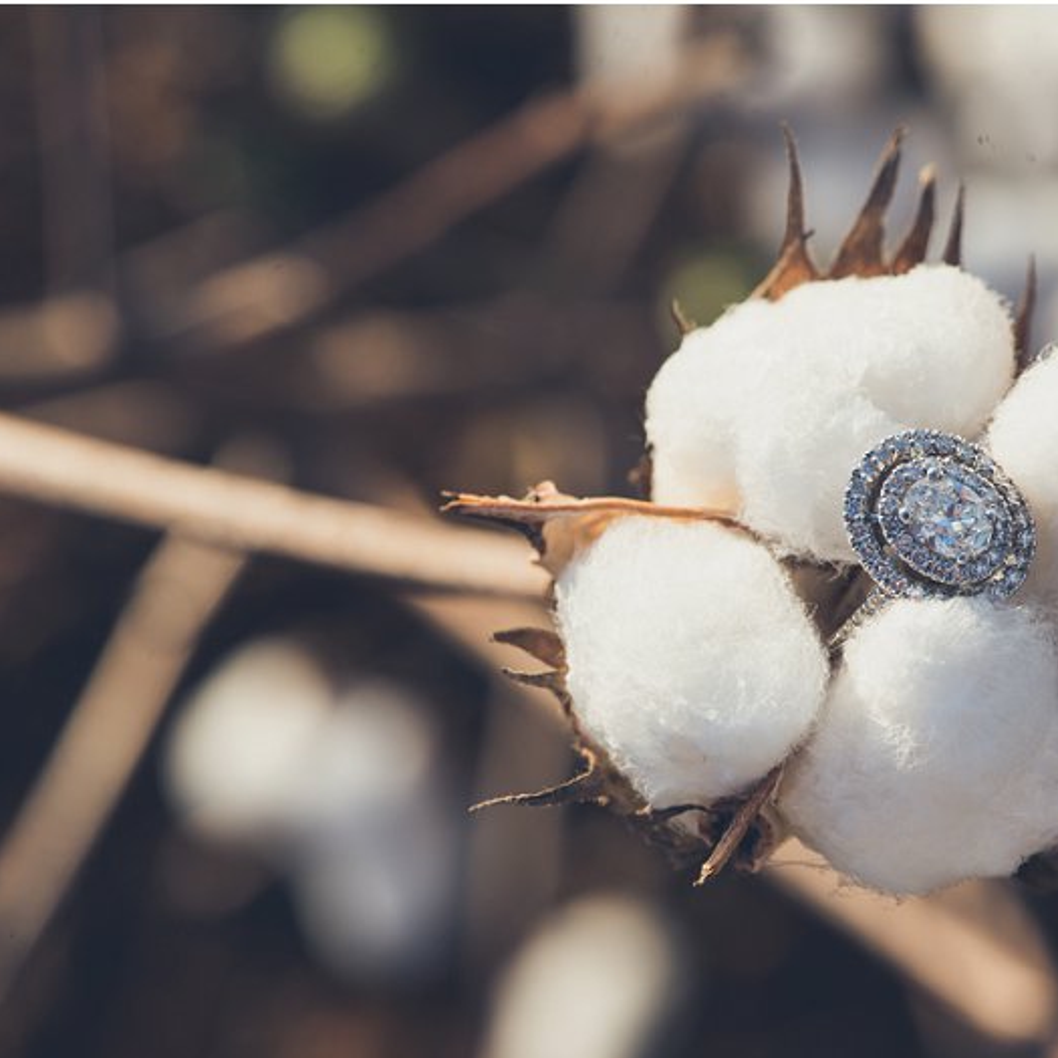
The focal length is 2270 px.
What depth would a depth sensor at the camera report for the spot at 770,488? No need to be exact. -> 0.18 m
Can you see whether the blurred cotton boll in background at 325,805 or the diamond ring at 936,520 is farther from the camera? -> the blurred cotton boll in background
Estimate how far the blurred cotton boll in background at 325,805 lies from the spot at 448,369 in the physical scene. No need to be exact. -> 0.08 m
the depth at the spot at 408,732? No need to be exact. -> 0.41 m
